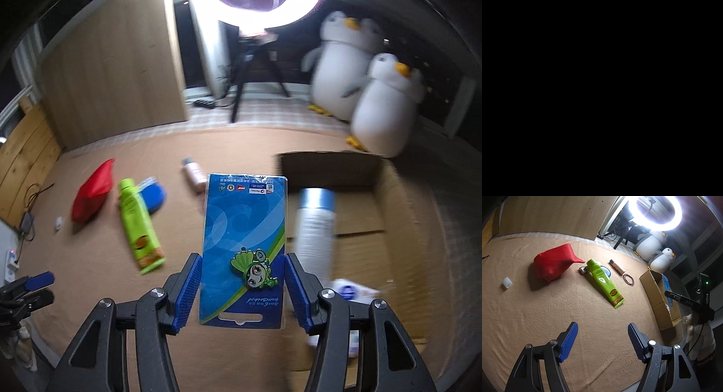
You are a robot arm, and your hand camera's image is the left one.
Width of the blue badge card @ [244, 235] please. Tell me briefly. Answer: That'd be about 53 mm.
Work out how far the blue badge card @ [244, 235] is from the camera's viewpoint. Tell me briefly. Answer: 118 mm.
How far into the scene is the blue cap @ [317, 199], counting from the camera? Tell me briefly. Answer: It's about 217 mm away.
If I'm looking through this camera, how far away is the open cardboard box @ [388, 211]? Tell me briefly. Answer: 197 mm or so.
